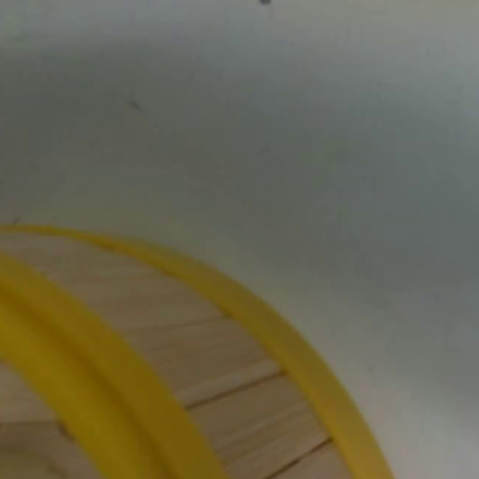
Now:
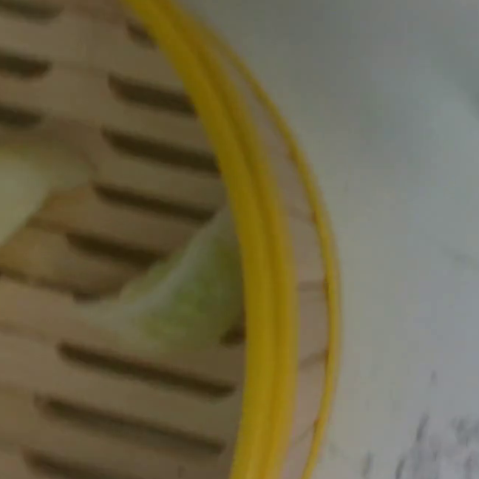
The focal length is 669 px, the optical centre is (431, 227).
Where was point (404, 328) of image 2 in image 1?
out of view
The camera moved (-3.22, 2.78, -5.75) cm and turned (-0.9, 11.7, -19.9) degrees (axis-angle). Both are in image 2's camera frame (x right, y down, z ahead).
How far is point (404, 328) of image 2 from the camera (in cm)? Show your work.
Match in image 1: out of view, so can't triangulate
Estimated depth ≈ 18.5 cm
